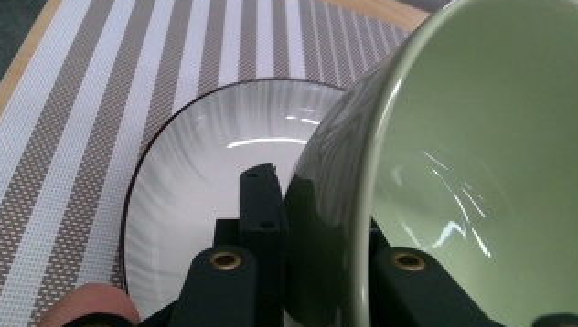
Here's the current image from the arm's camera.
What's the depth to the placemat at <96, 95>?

Approx. 185 millimetres

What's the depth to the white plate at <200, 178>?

Approx. 169 millimetres

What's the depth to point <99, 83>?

Approx. 191 millimetres

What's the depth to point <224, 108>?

Approx. 181 millimetres

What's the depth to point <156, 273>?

Approx. 134 millimetres

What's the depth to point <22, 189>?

Approx. 146 millimetres

